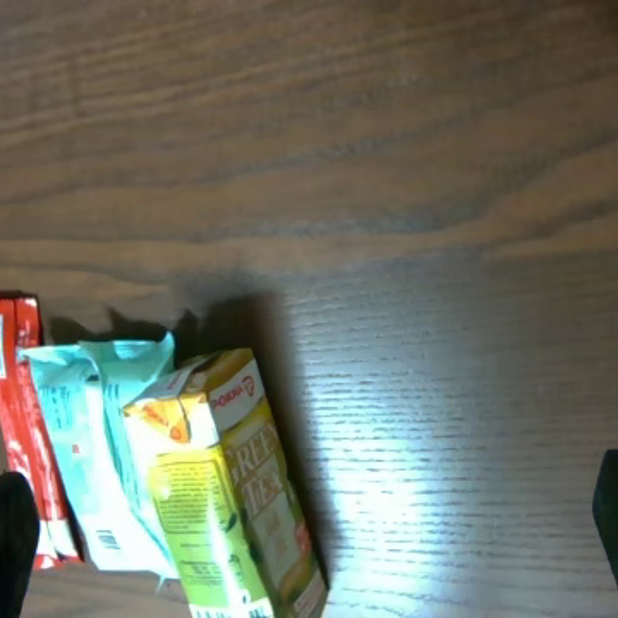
### How far from the tips of my gripper is the pale green packet at <127, 548>, in mm? Answer in JSON.
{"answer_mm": 215}

### How far ahead along the tool axis is the red snack packet at <6, 316> from the TCP, in mm? Answer in JSON.
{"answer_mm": 181}

### Left or right: where is the red snack packet at <6, 316> relative to the jaws? Answer in JSON.
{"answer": "left"}

